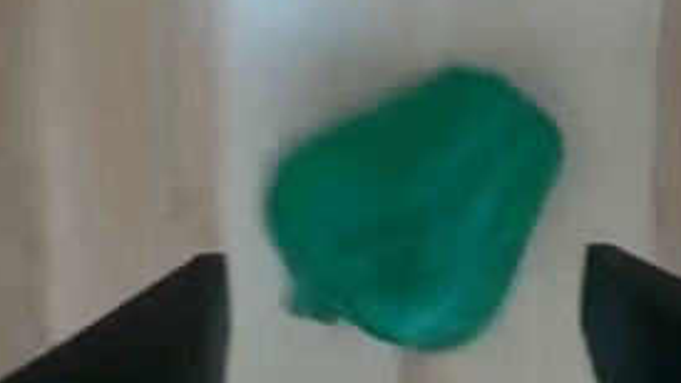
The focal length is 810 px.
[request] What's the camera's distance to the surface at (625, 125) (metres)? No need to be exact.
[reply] 0.17 metres
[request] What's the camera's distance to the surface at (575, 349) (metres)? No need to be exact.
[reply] 0.18 metres
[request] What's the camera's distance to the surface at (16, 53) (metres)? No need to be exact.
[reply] 0.18 metres
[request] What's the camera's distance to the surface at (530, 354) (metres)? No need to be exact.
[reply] 0.18 metres
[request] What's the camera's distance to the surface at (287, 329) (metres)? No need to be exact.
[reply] 0.19 metres
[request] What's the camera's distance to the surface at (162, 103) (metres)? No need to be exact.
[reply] 0.18 metres
